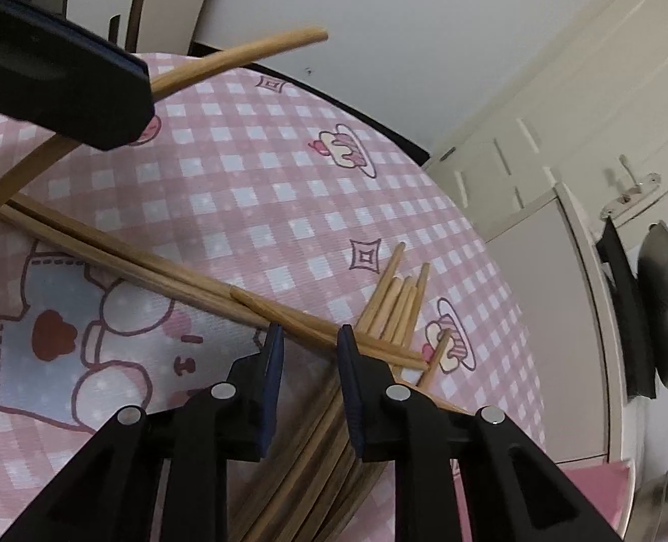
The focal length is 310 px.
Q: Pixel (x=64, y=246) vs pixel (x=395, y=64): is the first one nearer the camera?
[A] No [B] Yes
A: [B]
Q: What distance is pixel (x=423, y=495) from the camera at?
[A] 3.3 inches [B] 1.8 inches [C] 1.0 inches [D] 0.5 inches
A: [B]
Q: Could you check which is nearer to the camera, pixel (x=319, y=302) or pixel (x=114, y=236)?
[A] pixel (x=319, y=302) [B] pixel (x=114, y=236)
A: [B]
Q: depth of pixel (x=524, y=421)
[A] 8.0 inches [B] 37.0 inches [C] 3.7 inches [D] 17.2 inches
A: [A]
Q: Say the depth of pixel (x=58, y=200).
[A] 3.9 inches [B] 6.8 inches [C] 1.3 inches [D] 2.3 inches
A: [A]
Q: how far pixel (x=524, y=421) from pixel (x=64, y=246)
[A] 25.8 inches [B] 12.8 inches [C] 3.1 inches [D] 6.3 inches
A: [B]
